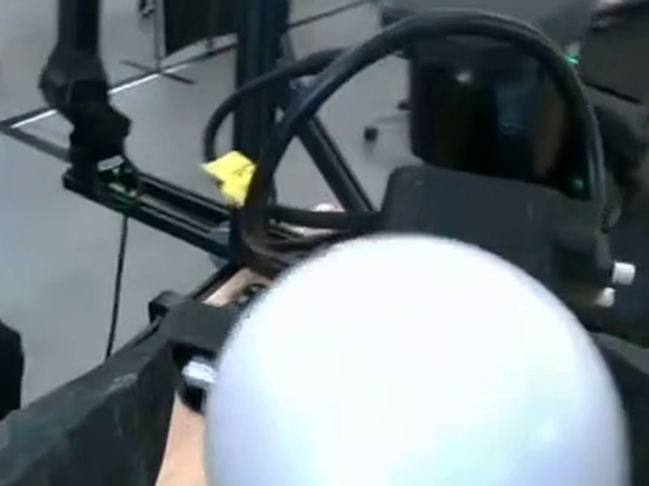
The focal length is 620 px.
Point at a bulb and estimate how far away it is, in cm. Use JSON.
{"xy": [415, 420], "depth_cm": 8.6}
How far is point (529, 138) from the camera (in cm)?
21.4
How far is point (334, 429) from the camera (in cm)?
8.8
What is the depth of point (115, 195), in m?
0.76
